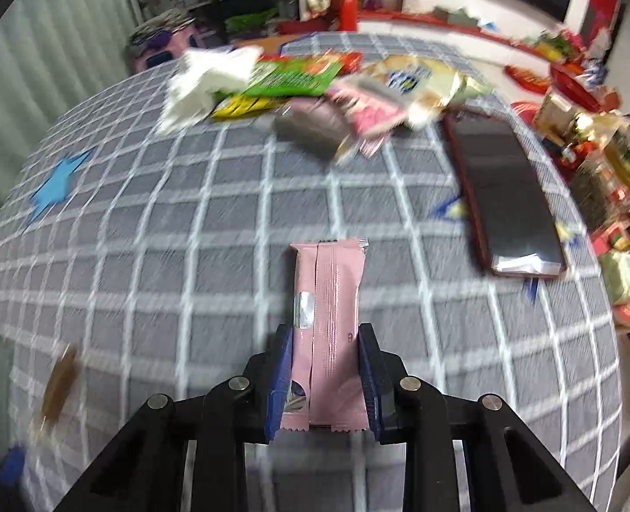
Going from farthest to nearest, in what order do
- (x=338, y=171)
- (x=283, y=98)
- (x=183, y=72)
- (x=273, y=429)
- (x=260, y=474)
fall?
(x=183, y=72) > (x=283, y=98) > (x=338, y=171) > (x=260, y=474) > (x=273, y=429)

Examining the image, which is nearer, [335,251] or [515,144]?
[335,251]

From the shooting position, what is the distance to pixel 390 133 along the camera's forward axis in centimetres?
18.9

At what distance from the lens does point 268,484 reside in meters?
0.092

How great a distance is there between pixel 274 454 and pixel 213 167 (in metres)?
0.184

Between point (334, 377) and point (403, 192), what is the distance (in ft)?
0.383

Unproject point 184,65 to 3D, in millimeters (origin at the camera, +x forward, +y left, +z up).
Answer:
(256, 170, 245)

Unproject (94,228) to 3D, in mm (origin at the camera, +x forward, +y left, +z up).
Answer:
(165, 179, 24)

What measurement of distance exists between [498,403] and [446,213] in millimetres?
121

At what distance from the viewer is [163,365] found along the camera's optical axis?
12.0cm

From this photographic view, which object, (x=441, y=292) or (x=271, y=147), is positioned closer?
(x=441, y=292)

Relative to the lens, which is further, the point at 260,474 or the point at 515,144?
the point at 515,144

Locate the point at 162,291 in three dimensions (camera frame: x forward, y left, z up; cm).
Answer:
(13.9, 8.8, -2.0)

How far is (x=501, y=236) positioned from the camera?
13.6 centimetres

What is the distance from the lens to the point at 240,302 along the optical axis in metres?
0.135

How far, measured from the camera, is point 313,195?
0.536 feet

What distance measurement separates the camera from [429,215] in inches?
6.05

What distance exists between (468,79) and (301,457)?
30.8 centimetres

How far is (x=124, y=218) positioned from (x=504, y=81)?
227.0 cm

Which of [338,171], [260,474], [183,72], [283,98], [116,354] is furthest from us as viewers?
[183,72]

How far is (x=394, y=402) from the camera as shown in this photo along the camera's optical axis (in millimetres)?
71

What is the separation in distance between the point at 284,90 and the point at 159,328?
0.652 feet

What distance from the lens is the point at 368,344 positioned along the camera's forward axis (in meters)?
0.101
